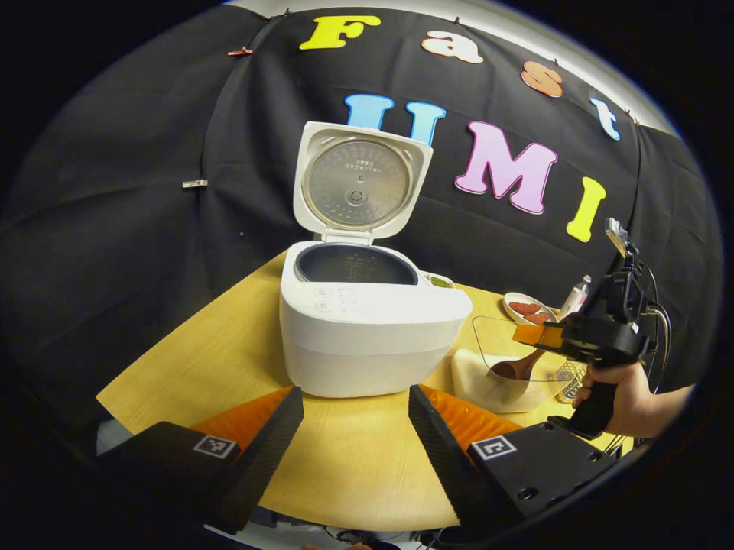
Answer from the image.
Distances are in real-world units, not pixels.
**Question:** Based on this photo, what's the distance between the spot at pixel x=187, y=178 and the spot at pixel x=529, y=150?
**Answer:** ~116 centimeters

**Question:** Estimate the real-world distance between the spot at pixel x=427, y=407 and the spot at pixel x=300, y=341.
**Answer:** ~16 centimeters

**Question:** Which of the two, the spot at pixel x=427, y=407 or the spot at pixel x=446, y=149, is further from the camera?
**Answer:** the spot at pixel x=446, y=149

**Question:** What distance is there between the spot at pixel x=446, y=149 and the spot at pixel x=319, y=217?
**Answer:** ~52 centimeters

**Question:** Quick sanity check: the spot at pixel x=319, y=217 more than 60 centimeters out from the camera? (yes/no)
**Answer:** no

**Question:** Taking 100 centimeters as the threshold, is the spot at pixel x=187, y=178 beyond it from the camera? (yes/no)
**Answer:** no

**Question:** Is it the case that the spot at pixel x=529, y=150 is closer to the camera than the spot at pixel x=300, y=341? (yes/no)
**Answer:** no

**Question:** The spot at pixel x=221, y=330 is how far from the camera?
**Answer:** ~37 centimeters

